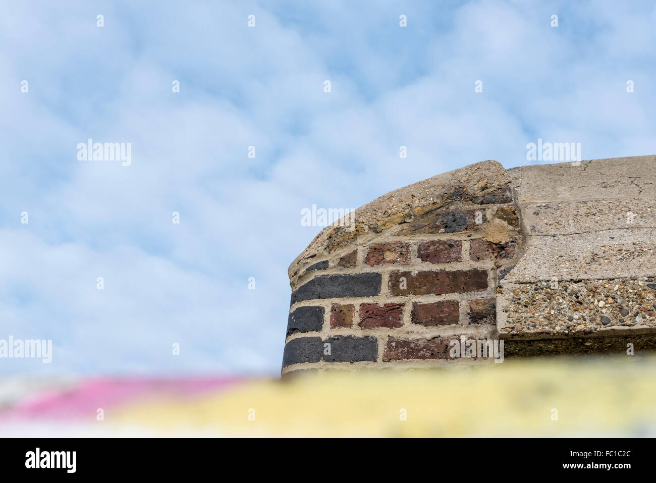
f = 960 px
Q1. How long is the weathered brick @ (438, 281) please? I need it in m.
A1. 0.21 metres

